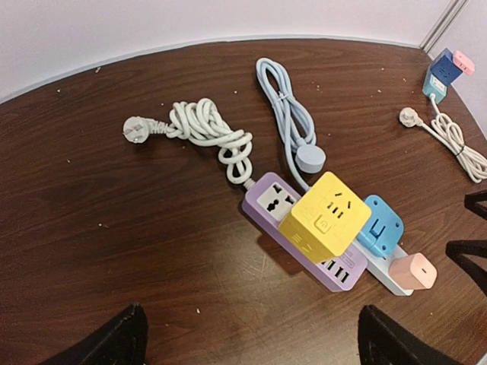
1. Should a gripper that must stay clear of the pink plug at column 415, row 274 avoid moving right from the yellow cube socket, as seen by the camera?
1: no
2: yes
2
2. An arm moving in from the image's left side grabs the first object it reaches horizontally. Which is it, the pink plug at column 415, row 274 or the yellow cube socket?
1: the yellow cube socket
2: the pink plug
1
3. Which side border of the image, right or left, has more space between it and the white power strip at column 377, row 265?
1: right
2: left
2
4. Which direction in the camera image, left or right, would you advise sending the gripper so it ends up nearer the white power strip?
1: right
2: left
1
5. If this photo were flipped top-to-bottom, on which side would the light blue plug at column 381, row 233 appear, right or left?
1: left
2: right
2
